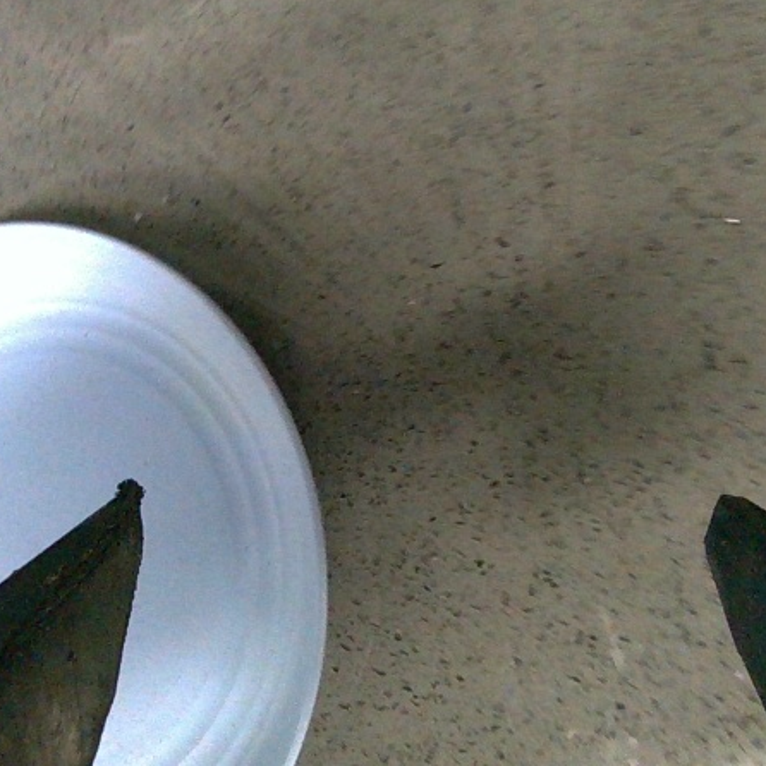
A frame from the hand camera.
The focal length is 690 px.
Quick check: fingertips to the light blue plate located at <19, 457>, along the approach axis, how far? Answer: Moving straight along its axis, the tool tip reaches the level of the light blue plate located at <19, 457> after 10.3cm.
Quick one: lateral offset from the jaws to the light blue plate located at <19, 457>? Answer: To line the gripper up with the light blue plate located at <19, 457>, it needs to move 12.1cm to the left.
